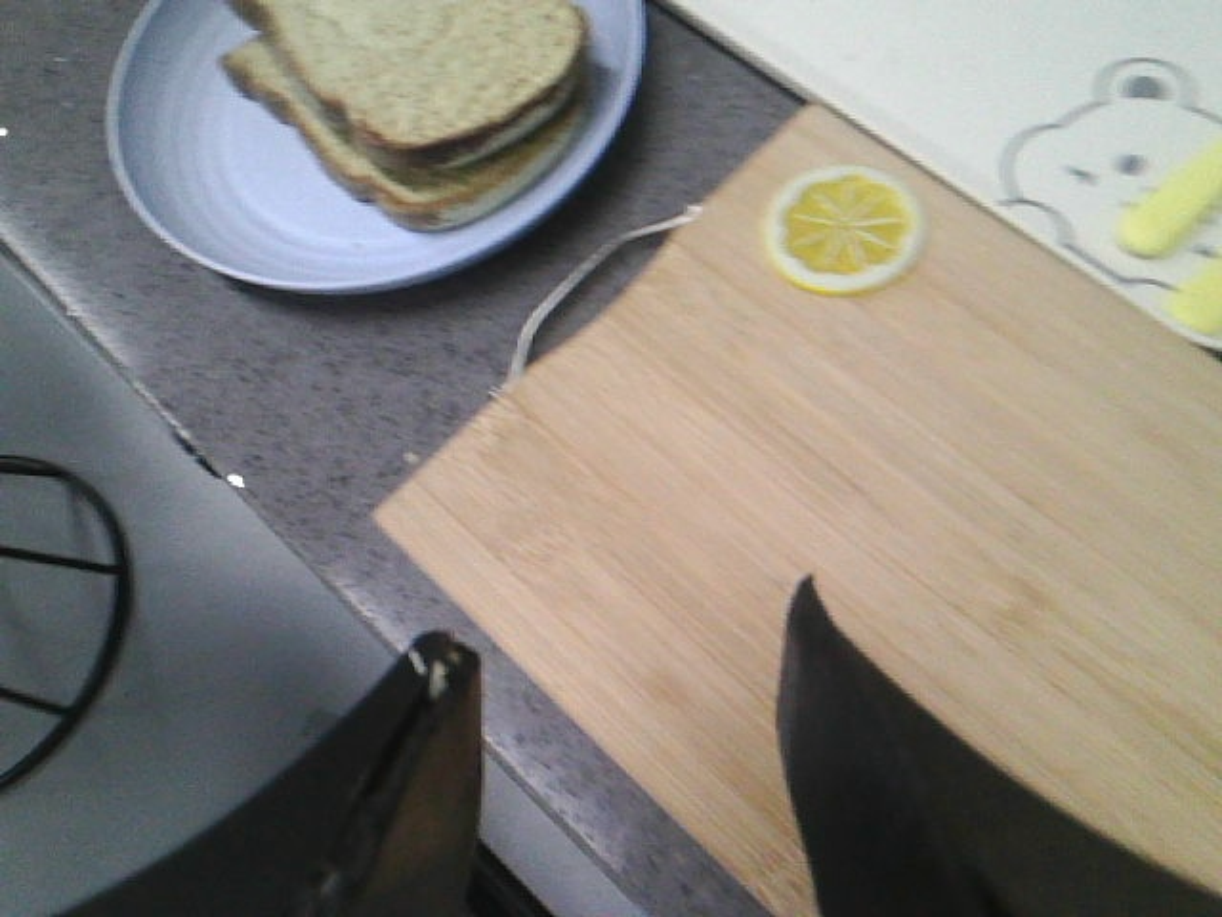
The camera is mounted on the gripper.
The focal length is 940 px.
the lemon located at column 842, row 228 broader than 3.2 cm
yes
